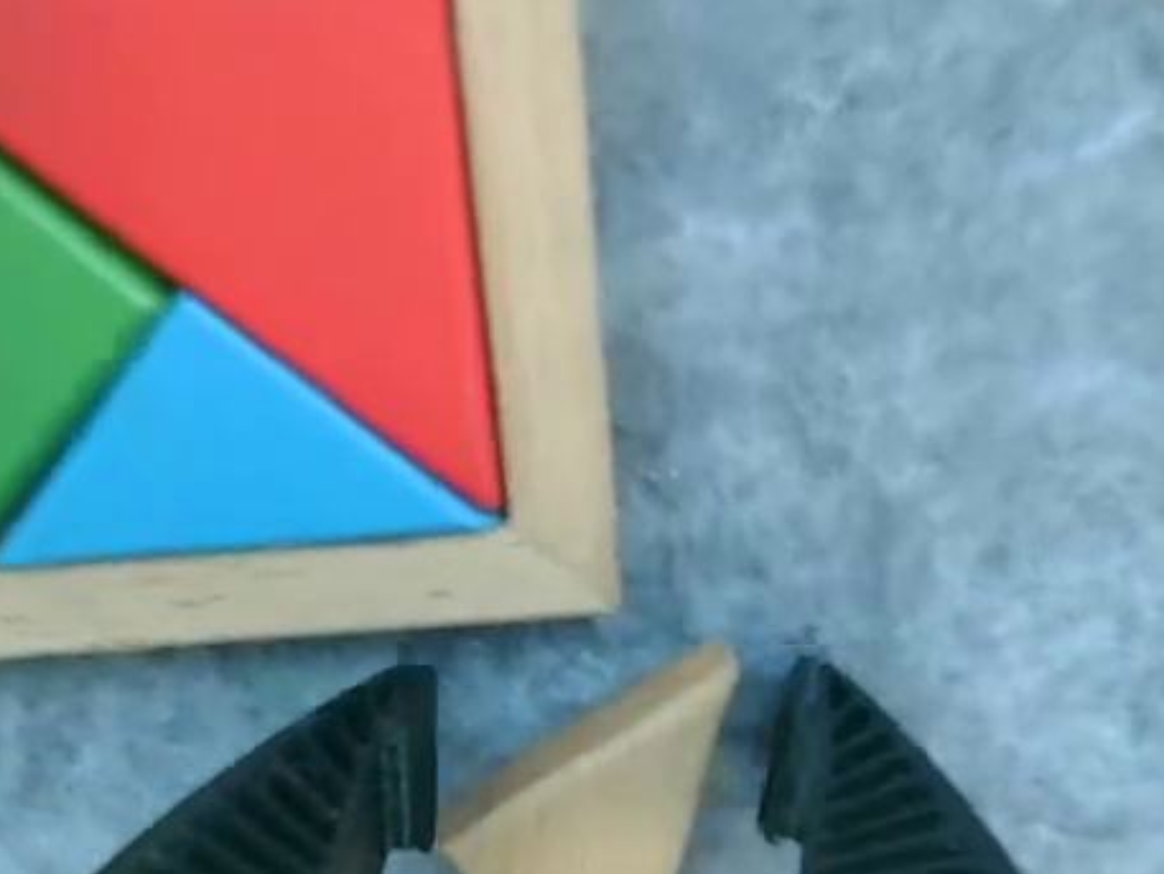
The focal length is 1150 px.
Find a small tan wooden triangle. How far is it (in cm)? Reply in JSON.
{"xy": [571, 839], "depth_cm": 11.4}
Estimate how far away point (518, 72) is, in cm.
8.9
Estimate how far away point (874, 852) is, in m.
0.09
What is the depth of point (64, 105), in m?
0.09
